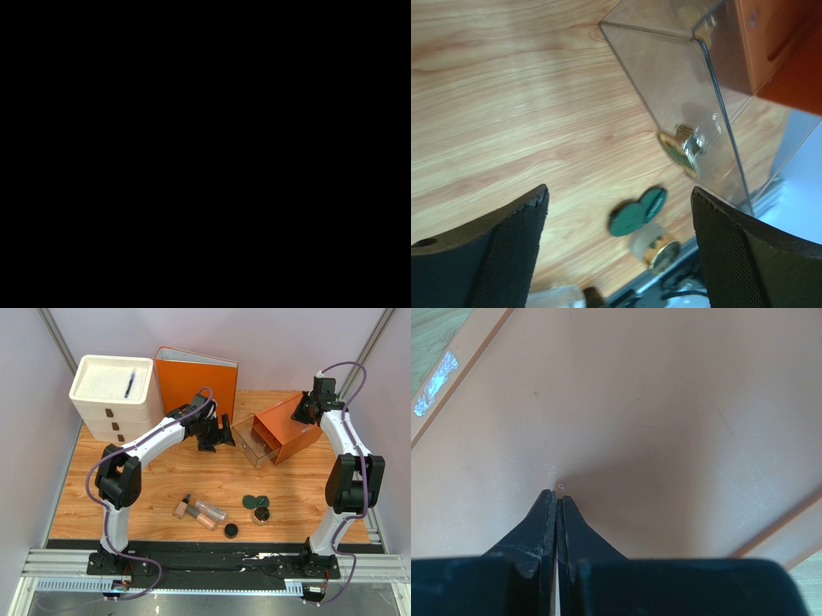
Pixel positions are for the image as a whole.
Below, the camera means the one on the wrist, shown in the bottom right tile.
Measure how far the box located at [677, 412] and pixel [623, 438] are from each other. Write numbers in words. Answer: Two centimetres
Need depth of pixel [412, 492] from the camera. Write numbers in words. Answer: Seventeen centimetres
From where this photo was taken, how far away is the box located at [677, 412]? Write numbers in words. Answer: Fourteen centimetres
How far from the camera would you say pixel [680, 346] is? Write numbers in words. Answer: Fourteen centimetres
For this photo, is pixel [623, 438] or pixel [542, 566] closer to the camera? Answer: Pixel [542, 566]
